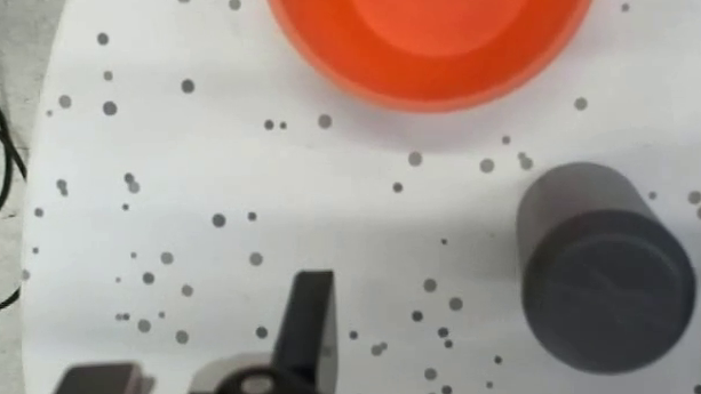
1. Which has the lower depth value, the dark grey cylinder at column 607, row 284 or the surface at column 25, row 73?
dark grey cylinder at column 607, row 284
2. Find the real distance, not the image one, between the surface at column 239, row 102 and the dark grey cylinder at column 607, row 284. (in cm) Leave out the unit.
9.8
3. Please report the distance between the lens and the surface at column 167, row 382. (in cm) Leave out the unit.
20.8
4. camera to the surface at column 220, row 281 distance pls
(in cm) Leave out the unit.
20.1
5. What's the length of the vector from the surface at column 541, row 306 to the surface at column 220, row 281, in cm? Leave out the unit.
9.2
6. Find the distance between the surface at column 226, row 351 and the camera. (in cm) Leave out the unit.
20.3
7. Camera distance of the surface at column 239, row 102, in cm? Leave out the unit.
19.3
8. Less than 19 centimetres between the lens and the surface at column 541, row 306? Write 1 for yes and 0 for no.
1
